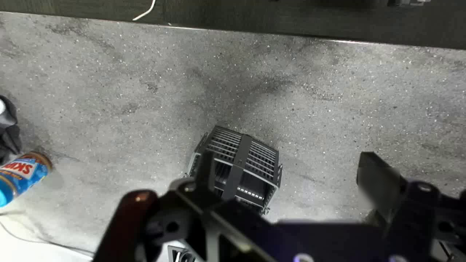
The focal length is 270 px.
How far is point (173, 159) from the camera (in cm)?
59.8
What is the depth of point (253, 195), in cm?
47.6
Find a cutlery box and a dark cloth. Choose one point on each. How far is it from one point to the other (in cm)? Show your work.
Cutlery box: pixel (256, 155), depth ≈ 49.2 cm
Dark cloth: pixel (9, 136), depth ≈ 66.3 cm
Offset in the image plane ≈ 60.0 cm
Depth offset = 66.3 - 49.2 = 17.1 cm
Total distance = sqrt(offset in the image plane^2 + depth offset^2) = sqrt(60.0^2 + 17.1^2) = 62.4 cm
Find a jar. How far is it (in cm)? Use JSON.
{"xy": [26, 176], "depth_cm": 62.4}
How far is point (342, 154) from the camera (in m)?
0.519
